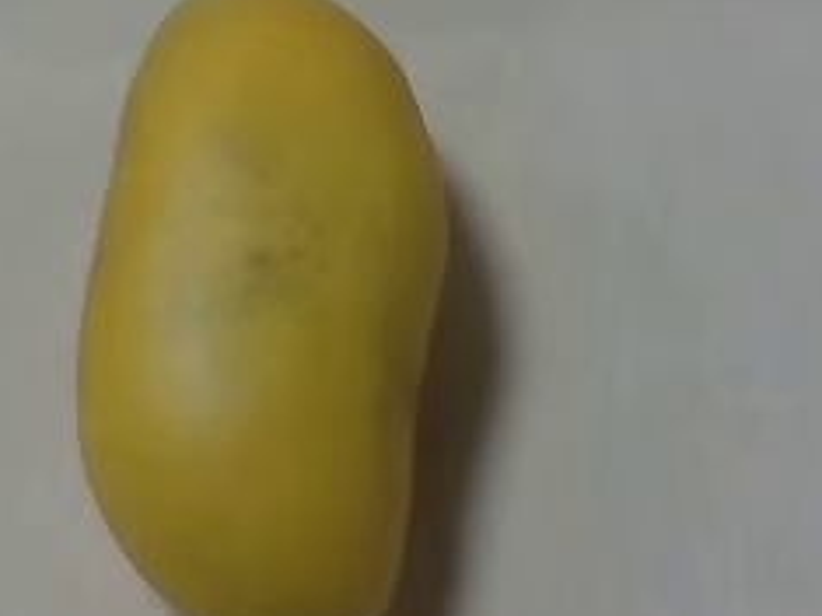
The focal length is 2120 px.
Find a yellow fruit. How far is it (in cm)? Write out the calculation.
Position in the image: (257, 302)
Edges: (85, 292), (432, 340)
Apparent span = √((432 - 85)² + (340 - 292)²) = 350 px
Actual span ≈ 5.9 cm
Distance = focal length · actual span / apparent span = 2120 · 5.9 / 350 = 35.7 cm
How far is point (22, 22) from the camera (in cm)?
46.9
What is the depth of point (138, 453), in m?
0.342
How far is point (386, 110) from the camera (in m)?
0.368
